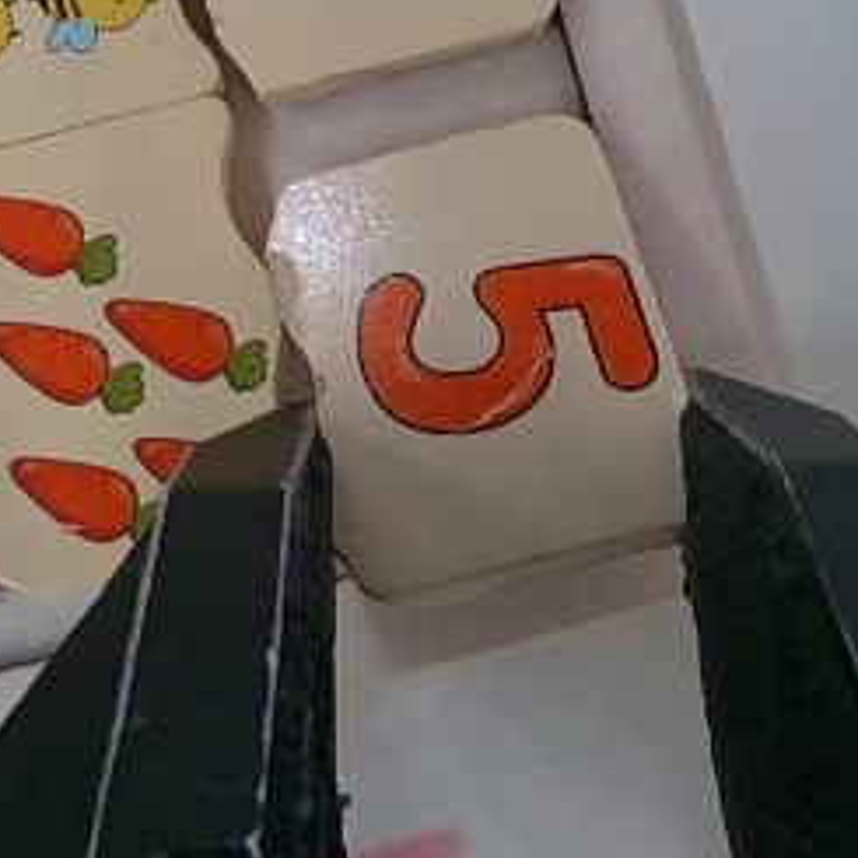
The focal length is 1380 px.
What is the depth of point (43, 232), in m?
0.110
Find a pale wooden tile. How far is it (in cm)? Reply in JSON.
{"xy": [460, 285], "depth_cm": 10.1}
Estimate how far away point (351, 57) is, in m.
0.110
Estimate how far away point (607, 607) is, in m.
0.111
